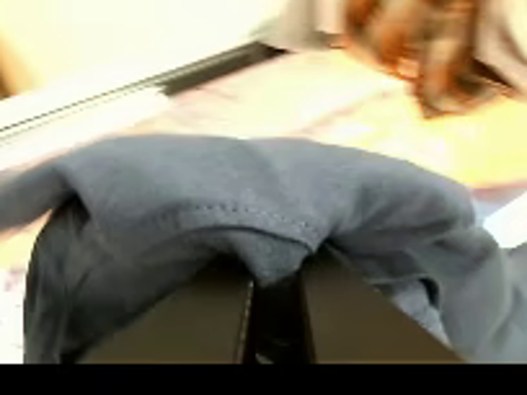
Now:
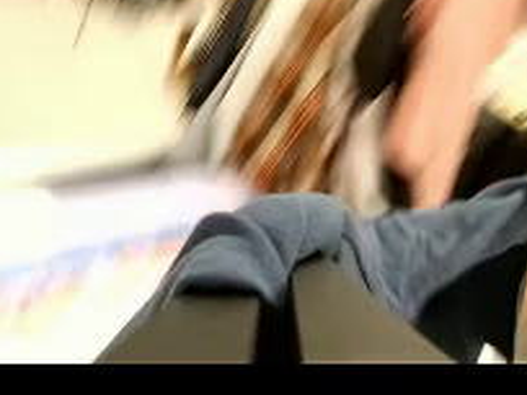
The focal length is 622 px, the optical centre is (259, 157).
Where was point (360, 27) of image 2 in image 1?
out of view
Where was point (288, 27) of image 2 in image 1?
out of view
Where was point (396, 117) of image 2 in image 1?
out of view
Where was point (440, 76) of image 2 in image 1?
out of view
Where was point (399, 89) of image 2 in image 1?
out of view
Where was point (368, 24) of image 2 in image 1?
out of view
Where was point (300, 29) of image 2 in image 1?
out of view
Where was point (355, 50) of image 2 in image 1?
out of view
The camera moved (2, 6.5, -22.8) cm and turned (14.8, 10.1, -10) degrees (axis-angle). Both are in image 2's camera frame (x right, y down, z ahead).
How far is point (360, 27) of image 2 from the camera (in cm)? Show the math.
In image 1: out of view, so can't triangulate
Depth by eye ≈ 115.3 cm
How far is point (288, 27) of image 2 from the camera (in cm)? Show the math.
In image 1: out of view, so can't triangulate
Depth by eye ≈ 121.2 cm
